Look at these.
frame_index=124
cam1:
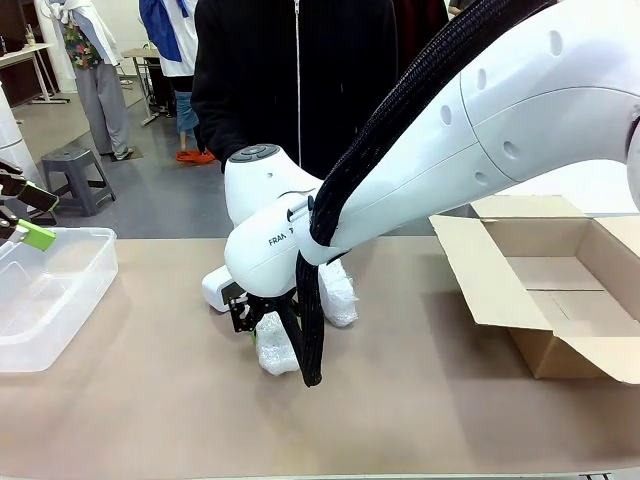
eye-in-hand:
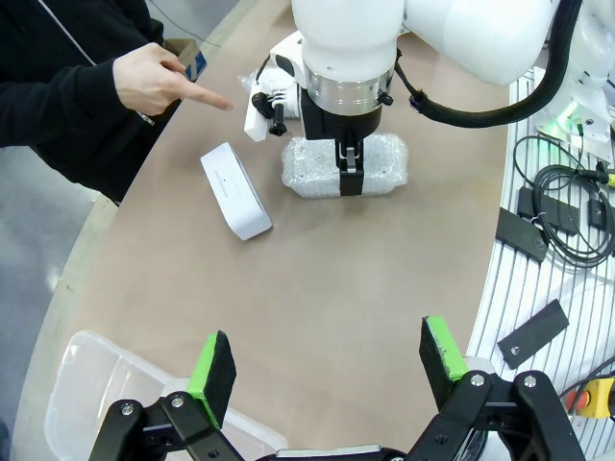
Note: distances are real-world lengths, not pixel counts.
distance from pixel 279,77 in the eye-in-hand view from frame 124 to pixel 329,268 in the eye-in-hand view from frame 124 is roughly 30.3 centimetres
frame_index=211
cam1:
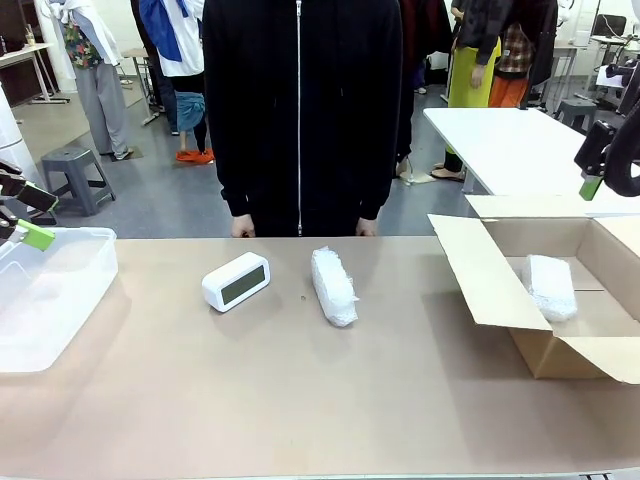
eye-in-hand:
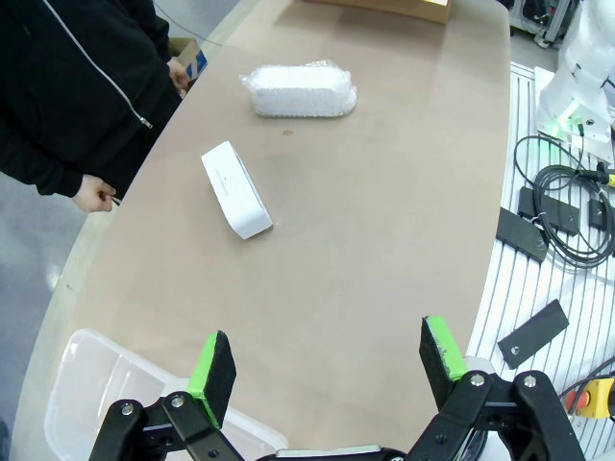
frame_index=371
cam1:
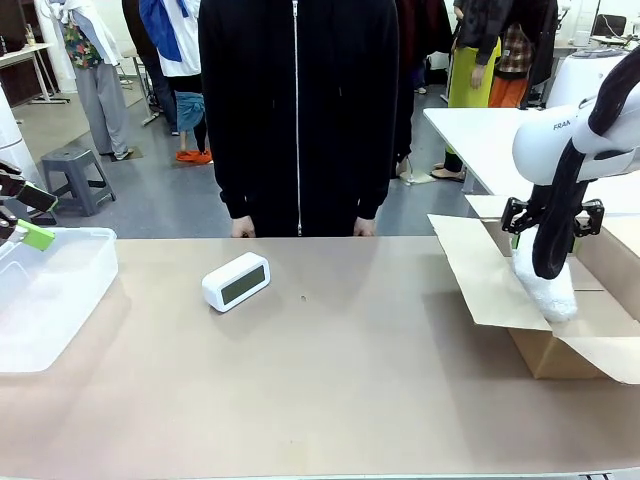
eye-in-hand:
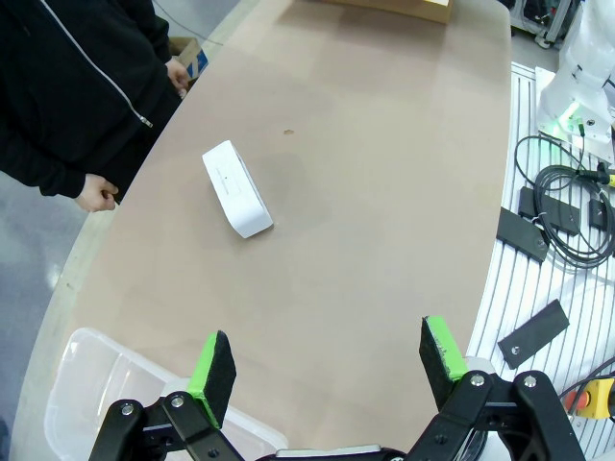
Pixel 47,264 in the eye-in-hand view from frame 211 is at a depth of 157.6 centimetres.
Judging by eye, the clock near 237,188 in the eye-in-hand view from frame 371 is 45.3 centimetres from the camera.
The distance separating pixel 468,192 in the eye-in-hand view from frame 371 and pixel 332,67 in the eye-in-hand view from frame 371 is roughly 33.7 centimetres.
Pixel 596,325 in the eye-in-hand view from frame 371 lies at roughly 50.5 centimetres from the camera.
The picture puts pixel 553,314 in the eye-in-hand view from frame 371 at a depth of 51.4 centimetres.
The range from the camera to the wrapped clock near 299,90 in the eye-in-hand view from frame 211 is 50.0 centimetres.
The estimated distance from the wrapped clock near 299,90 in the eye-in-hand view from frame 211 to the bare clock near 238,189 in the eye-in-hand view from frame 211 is 18.5 centimetres.
